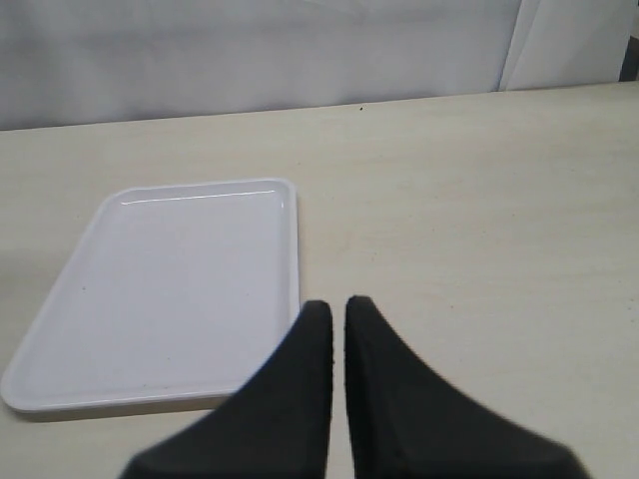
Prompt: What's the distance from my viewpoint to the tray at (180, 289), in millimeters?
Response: ~411 mm

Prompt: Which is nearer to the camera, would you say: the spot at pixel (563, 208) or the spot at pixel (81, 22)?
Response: The spot at pixel (563, 208)

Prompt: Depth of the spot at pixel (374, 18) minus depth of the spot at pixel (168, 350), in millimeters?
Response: ~303 mm

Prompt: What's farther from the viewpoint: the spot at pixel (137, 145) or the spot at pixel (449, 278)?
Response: The spot at pixel (137, 145)

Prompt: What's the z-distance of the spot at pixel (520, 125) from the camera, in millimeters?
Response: ~642 mm

